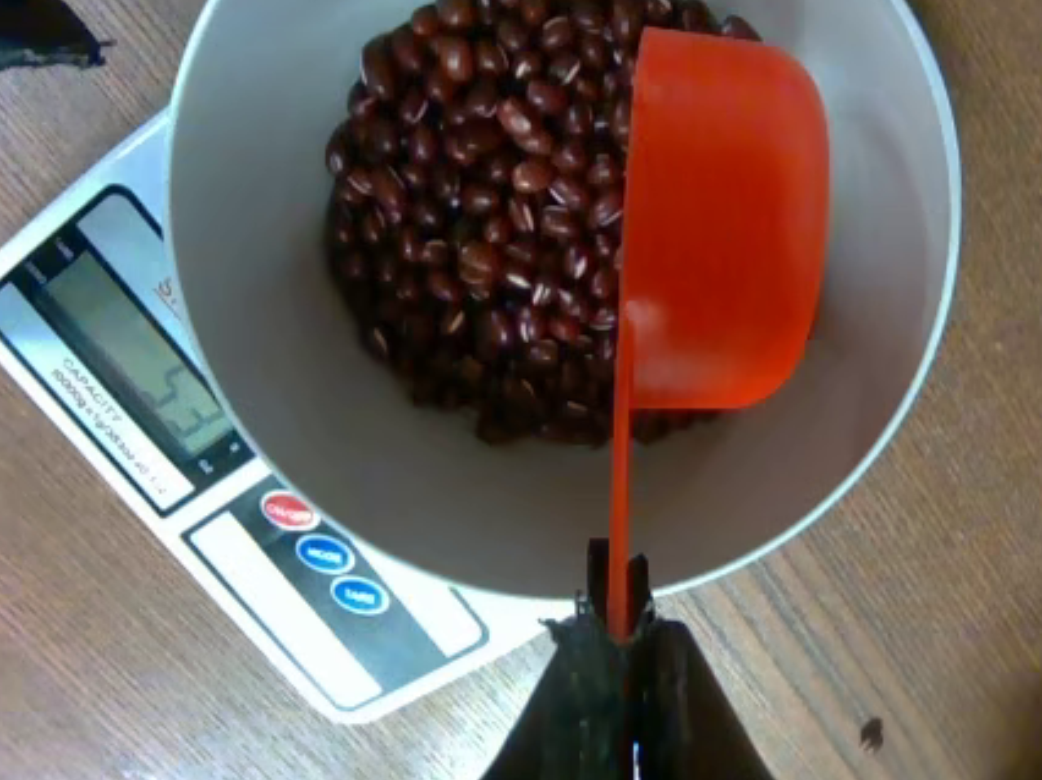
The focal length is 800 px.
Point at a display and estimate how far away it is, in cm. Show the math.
Pixel: (106, 328)
Edges: (60, 275), (210, 446)
Size in the image = √((210 − 60)² + (446 − 275)²) = 227 px
True size ≈ 5.3 cm
Depth = focal length × true size / size in the image = 800 × 5.3 / 227 = 18.7 cm
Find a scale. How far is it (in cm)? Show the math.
Pixel: (363, 627)
Edges: (52, 204), (449, 681)
Size in the image = √((449 − 52)² + (681 − 204)²) = 621 px
True size ≈ 15.3 cm
Depth = focal length × true size / size in the image = 800 × 15.3 / 621 = 19.7 cm
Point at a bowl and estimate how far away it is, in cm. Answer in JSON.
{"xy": [483, 514], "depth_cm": 15.1}
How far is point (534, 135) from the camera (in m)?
0.148
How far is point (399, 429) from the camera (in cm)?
15.7
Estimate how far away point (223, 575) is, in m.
0.211
